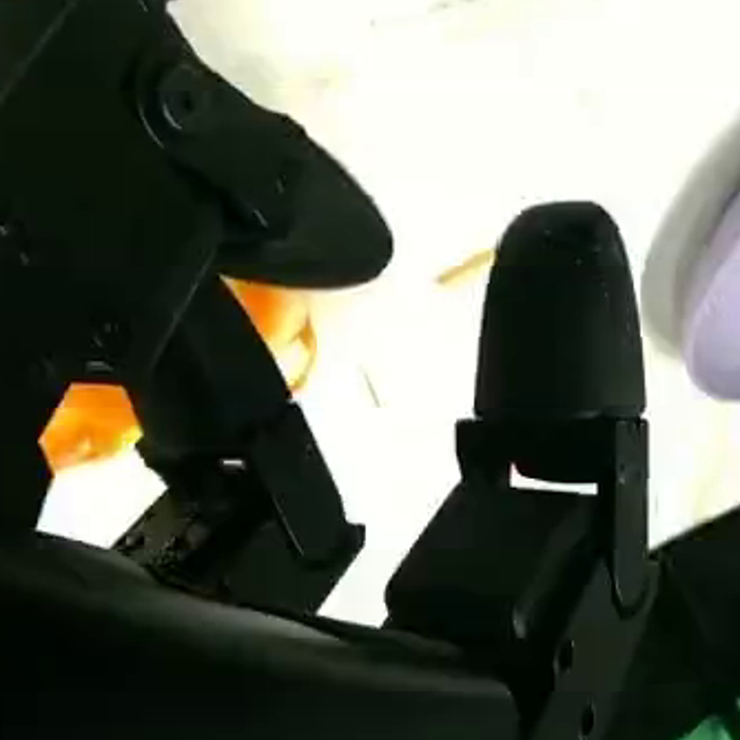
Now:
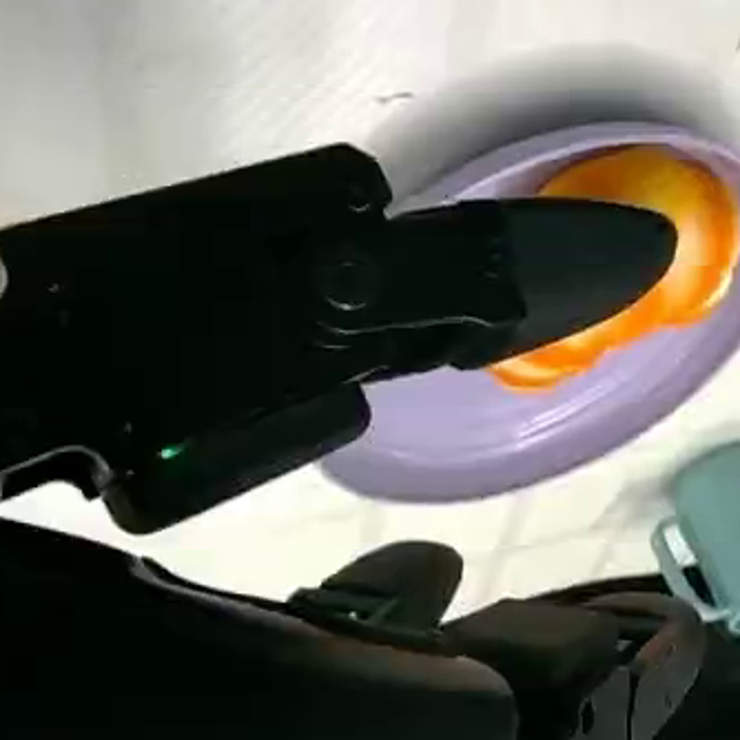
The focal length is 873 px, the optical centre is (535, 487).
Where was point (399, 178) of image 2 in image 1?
out of view
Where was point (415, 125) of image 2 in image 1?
out of view
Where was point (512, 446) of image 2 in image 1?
out of view
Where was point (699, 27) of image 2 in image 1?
out of view
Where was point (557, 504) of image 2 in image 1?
out of view
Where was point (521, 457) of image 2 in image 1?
out of view
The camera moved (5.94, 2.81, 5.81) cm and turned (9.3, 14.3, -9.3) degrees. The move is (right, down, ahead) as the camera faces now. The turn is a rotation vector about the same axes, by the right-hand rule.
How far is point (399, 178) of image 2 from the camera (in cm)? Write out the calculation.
Same point in image 1: out of view, so can't triangulate
Depth by eye ≈ 25.9 cm
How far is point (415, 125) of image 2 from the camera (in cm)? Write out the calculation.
Same point in image 1: out of view, so can't triangulate
Depth by eye ≈ 24.6 cm
